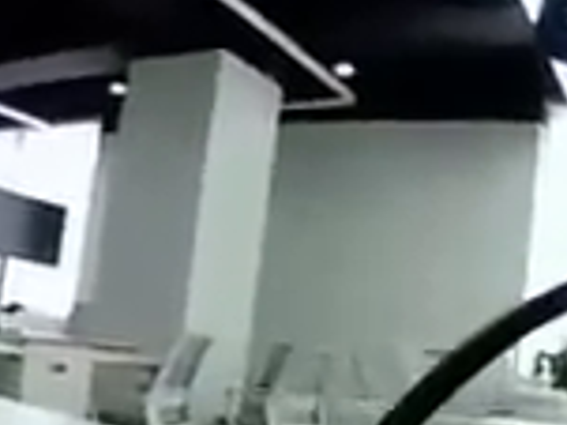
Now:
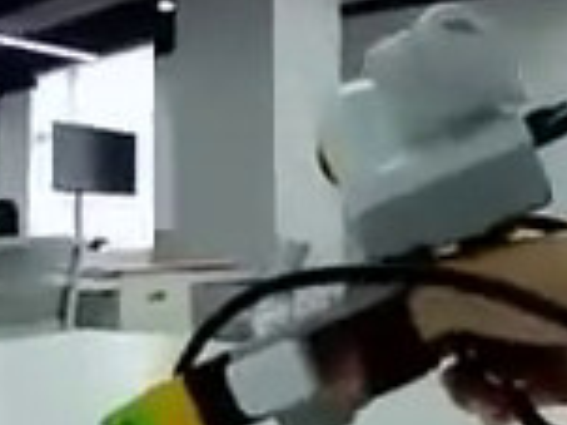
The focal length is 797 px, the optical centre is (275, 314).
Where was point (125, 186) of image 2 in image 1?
[50, 257]
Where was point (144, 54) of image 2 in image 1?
[90, 130]
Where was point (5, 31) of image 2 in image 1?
out of view
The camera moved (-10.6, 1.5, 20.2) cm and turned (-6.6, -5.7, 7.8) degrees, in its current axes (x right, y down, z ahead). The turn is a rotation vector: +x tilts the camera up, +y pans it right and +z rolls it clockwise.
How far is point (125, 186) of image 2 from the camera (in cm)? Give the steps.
Match in image 1: (50, 257)
Lens distortion: too large to triangulate
Estimated depth ≈ 438.7 cm
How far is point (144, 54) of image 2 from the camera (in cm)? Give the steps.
Match in image 1: (90, 130)
Lens distortion: too large to triangulate
Estimated depth ≈ 575.6 cm
